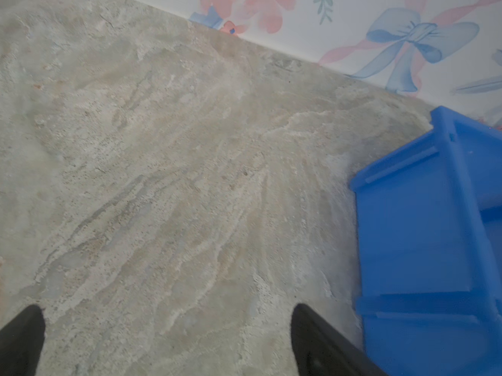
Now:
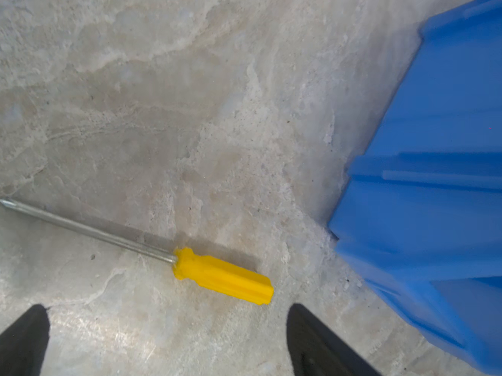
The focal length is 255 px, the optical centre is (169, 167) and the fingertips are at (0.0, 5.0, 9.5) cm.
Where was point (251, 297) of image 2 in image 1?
out of view
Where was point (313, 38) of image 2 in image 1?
[283, 234]
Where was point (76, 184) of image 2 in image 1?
out of view
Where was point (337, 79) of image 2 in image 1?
[312, 249]
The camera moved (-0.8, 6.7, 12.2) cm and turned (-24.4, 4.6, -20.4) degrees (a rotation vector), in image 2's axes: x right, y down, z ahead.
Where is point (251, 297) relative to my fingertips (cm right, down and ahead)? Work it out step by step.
Same point in image 1: out of view, so can't triangulate
Depth ≈ 15.9 cm
Right of the camera ≈ 5.1 cm
Down from the camera ≈ 7.6 cm
Offset = (right, down, depth) − fingertips = (5.1, 7.6, 15.9) − (0.0, 5.0, 9.5) = (5.1, 2.6, 6.4) cm
Would closing now pinch that exact spot? no
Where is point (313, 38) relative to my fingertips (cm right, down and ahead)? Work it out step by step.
Same point in image 1: (283, 234)
Lens distortion: small, but non-square pixels can throw off triangulation
Depth ≈ 18.1 cm
Right of the camera ≈ 10.2 cm
Down from the camera ≈ -8.6 cm
Offset = (right, down, depth) − fingertips = (10.2, -8.6, 18.1) − (0.0, 5.0, 9.5) = (10.2, -13.6, 8.6) cm
Would closing now pinch that exact spot? no
